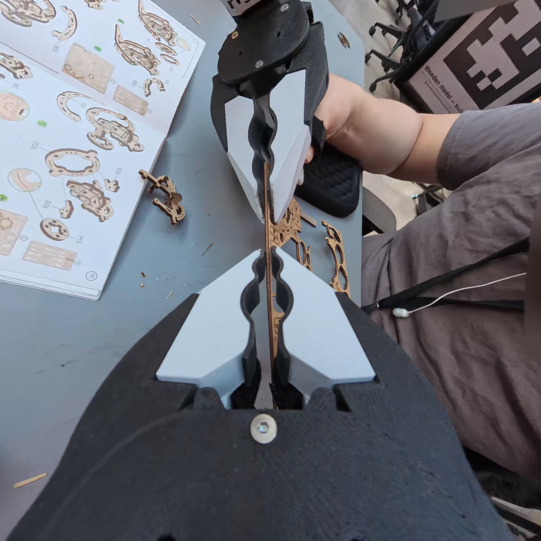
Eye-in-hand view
Report the depth value at the surface at (17, 85).
[a] 0.058 metres
[b] 0.148 metres
[c] 0.093 metres
[d] 0.235 metres
b
Measured from the camera, is the surface at (128, 59) farther than the surface at (466, 340)?
[a] No
[b] Yes
a
How far into the scene is the surface at (388, 123), counting from the camera?
[a] 0.295 metres
[b] 0.587 metres
[c] 0.075 metres
[d] 0.148 metres
a
How far does the camera sit from the surface at (124, 222)?
[a] 0.168 metres
[b] 0.027 metres
[c] 0.091 metres
[d] 0.049 metres
a
what depth is the surface at (320, 18) at
[a] 0.419 metres
[b] 0.802 metres
[c] 0.114 metres
[d] 0.219 metres
a
Depth reading at the surface at (515, 23)?
[a] 0.441 metres
[b] 0.210 metres
[c] 0.930 metres
a
